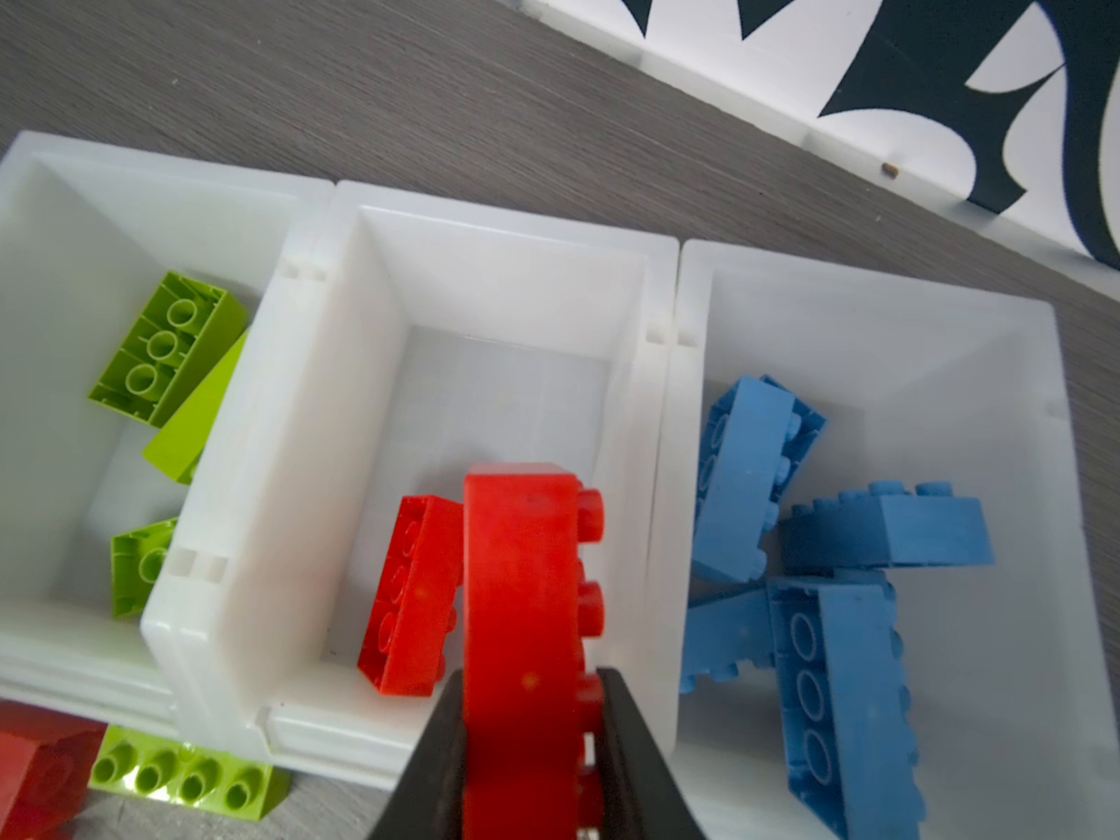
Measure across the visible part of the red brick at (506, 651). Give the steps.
Actual size ≈ 2.0 cm
Edges: (464, 651), (583, 652)
Size in the image = √((583 − 464)² + (652 − 651)²) = 119 px
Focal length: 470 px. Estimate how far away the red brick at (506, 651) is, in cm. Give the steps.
Depth = focal length × actual size / size in the image = 470 × 2.0 / 119 = 7.9 cm
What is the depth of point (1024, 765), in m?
0.129
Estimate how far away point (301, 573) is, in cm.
16.2
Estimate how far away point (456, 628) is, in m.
0.188
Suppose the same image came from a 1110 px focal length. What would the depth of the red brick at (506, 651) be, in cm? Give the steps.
Depth = focal length × actual size / size in the image = 1110 × 2.0 / 119 = 18.7 cm
